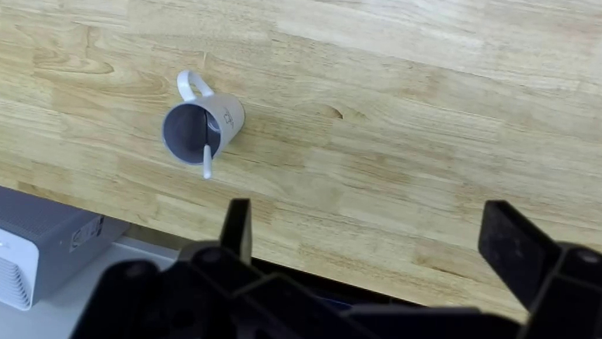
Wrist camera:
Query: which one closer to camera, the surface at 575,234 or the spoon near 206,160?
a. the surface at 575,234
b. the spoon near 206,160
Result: b
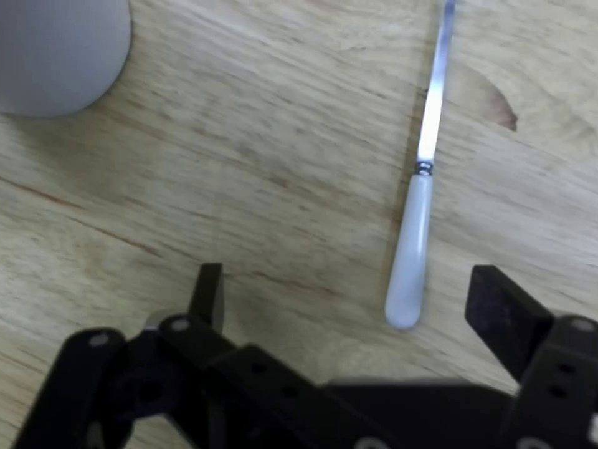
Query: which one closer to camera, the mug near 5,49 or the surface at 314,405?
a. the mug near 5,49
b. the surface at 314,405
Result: b
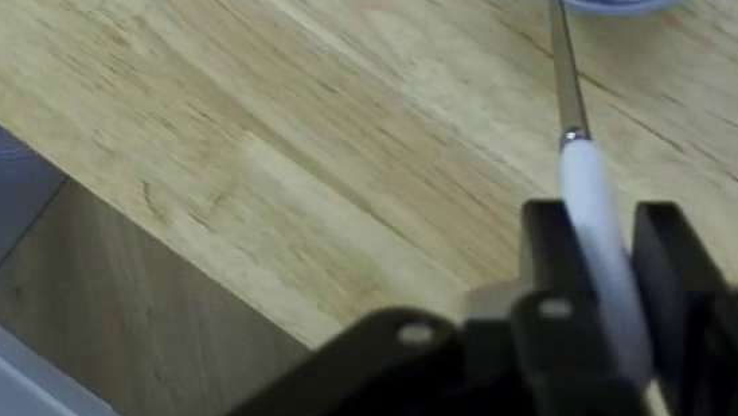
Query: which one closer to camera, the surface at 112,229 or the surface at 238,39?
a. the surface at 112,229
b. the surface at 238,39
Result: b
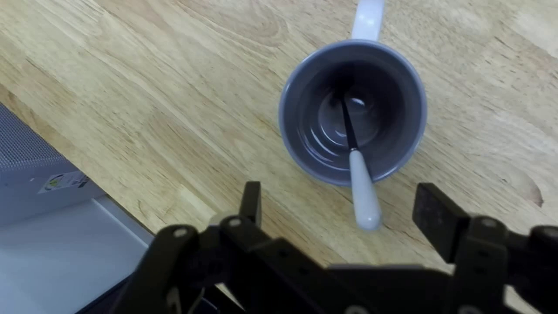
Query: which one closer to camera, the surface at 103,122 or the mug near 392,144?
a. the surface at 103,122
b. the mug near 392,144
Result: b
